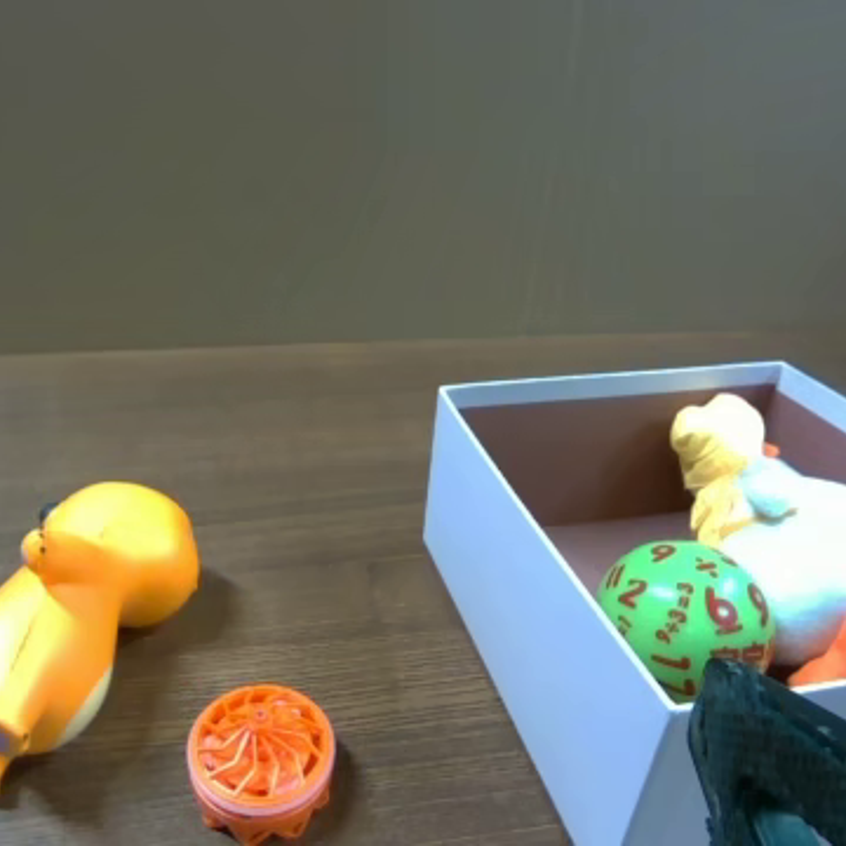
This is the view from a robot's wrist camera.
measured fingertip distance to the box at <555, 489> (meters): 0.332
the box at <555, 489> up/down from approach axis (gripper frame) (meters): 0.137 down
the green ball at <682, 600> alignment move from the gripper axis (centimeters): 13.0 right, then 10.9 down
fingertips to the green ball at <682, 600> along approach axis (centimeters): 15.3
